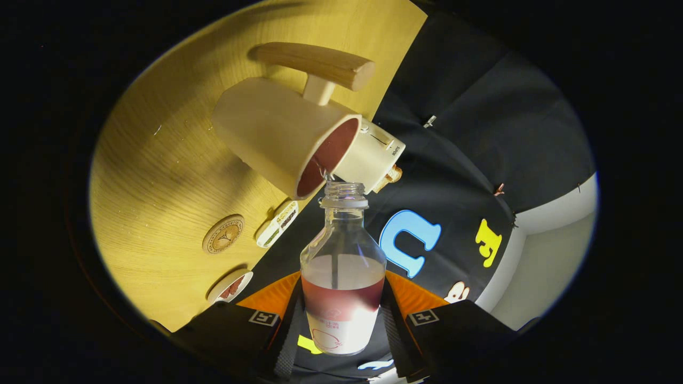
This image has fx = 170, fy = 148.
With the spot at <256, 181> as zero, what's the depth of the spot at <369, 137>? roughly 16.5 centimetres
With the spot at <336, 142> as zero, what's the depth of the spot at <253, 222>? roughly 14.9 centimetres
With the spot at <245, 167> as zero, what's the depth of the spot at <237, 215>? roughly 3.3 centimetres
